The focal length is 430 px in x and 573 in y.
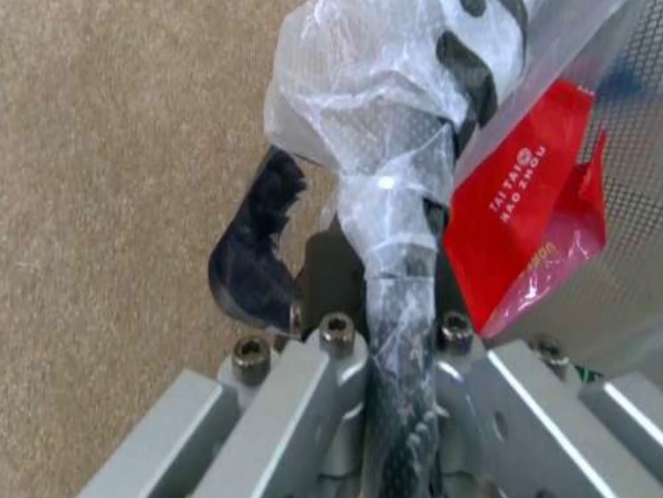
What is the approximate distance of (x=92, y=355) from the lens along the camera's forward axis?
0.33 meters

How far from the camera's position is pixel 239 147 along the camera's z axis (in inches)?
15.52

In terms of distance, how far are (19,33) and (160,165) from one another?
5.99 inches

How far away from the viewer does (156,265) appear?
353mm

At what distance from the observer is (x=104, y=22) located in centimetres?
38.7

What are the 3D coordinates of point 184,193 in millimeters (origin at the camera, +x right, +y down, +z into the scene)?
(-128, -37, 372)

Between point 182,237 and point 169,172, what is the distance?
4.6 cm

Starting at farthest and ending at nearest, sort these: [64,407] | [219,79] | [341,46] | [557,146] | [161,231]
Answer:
[219,79], [161,231], [64,407], [557,146], [341,46]

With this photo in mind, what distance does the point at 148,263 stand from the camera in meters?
0.35

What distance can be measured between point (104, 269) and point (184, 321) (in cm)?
7.1

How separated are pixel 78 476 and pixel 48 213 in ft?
0.51

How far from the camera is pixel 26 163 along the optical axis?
344 millimetres

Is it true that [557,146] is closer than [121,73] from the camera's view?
Yes

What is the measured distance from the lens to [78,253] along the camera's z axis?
34.0 cm

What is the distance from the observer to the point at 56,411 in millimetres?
313

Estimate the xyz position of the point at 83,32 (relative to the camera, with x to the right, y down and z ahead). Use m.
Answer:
(-0.226, -0.148, 0.380)

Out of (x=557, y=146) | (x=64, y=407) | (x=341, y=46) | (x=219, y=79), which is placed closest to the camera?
(x=341, y=46)

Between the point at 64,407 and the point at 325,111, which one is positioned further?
the point at 64,407

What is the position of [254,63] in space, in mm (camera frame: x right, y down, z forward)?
(-76, -137, 416)

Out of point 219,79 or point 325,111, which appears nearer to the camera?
point 325,111

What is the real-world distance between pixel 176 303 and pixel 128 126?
5.02 inches

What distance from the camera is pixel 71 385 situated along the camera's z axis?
31.9cm

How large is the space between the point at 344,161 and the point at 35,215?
1.057 feet
